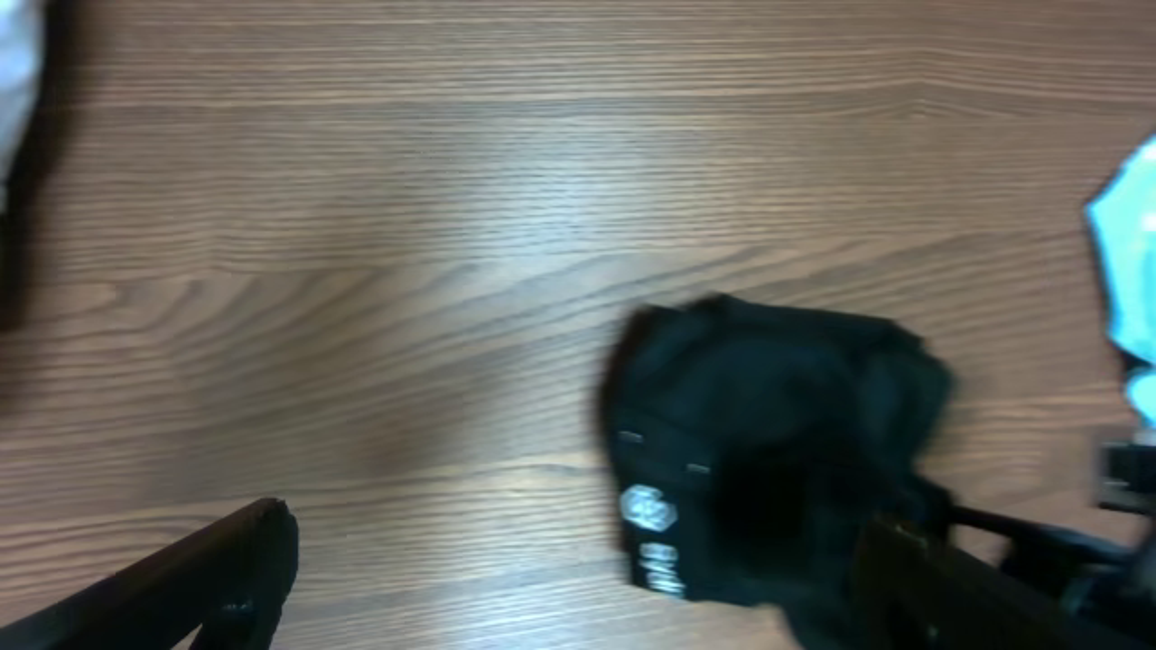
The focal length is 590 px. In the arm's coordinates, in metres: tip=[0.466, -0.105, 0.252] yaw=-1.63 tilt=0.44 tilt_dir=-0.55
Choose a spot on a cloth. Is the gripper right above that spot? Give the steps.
Cloth: at (772, 403)
Spot straight below the gripper: (483, 354)
Gap right in the image ≈ 0.179 m
Gap up in the image ≈ -0.031 m
Image right, in the arm's axes = (cos(yaw), sin(yaw)) = (cos(-1.63), sin(-1.63)) = (-0.059, -0.998)
Image up, in the arm's axes = (-sin(yaw), cos(yaw)) = (0.998, -0.059)
Move = gap right × image right + gap up × image up = 0.179 × (-0.059, -0.998) + (-0.031) × (0.998, -0.059) = (-0.041, -0.177) m
New position = tip + move = (0.466, -0.105) + (-0.041, -0.177) = (0.425, -0.282) m
Length of the move = √((-0.041)² + (-0.177)²) = 0.182 m
Lined up (within 0.02 m)? 0.182 ≥ 0.02, so no
